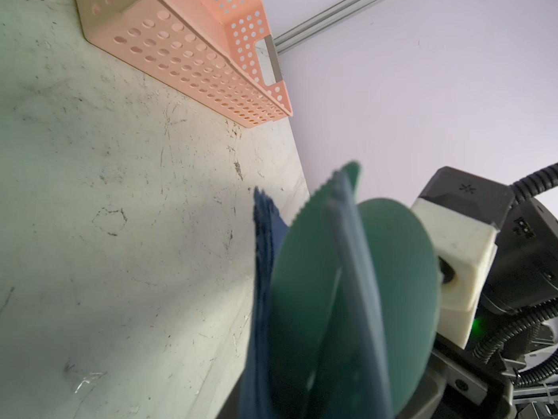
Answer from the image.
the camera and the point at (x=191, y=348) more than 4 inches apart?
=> yes
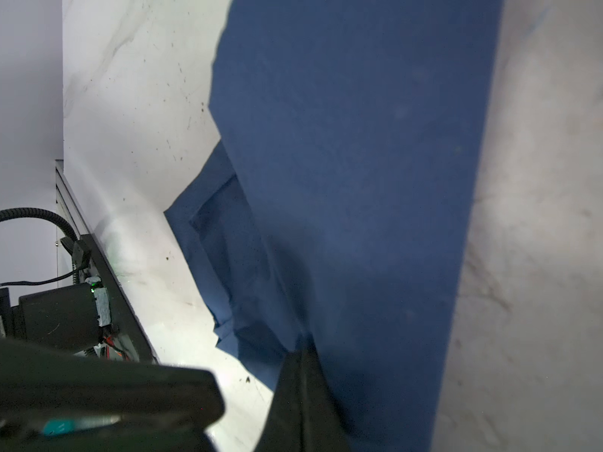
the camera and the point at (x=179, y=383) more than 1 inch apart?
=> yes
